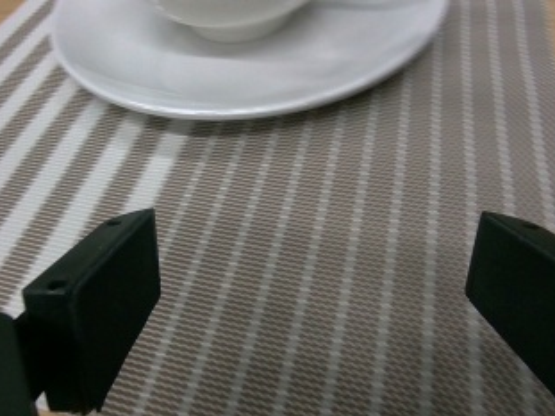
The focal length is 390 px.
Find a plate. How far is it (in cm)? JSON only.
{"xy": [252, 81], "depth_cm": 17.9}
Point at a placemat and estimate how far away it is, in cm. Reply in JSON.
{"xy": [325, 257], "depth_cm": 13.0}
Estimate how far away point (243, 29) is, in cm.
18.5
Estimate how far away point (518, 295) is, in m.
0.079
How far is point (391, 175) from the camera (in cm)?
14.6
